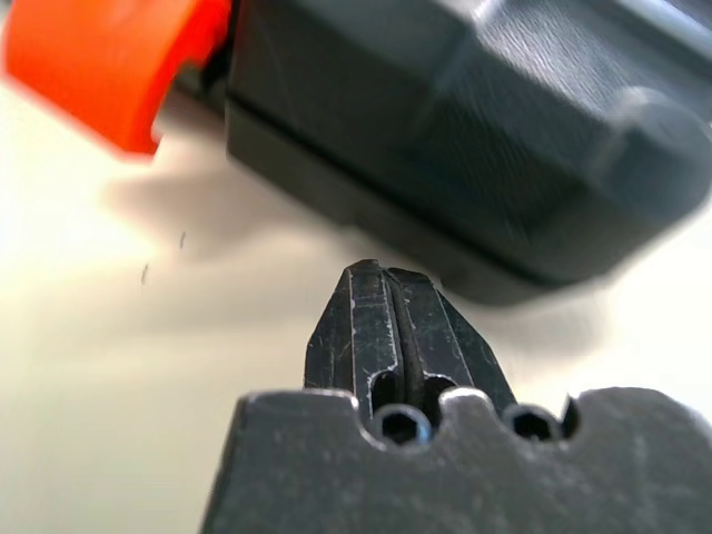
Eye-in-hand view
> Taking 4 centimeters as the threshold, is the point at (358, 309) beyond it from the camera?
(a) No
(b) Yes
(b)
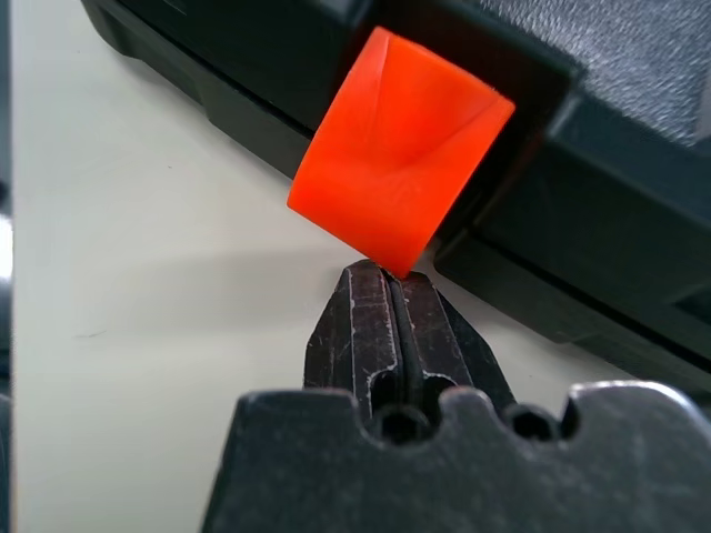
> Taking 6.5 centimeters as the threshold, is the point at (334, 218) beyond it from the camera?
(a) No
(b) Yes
(b)
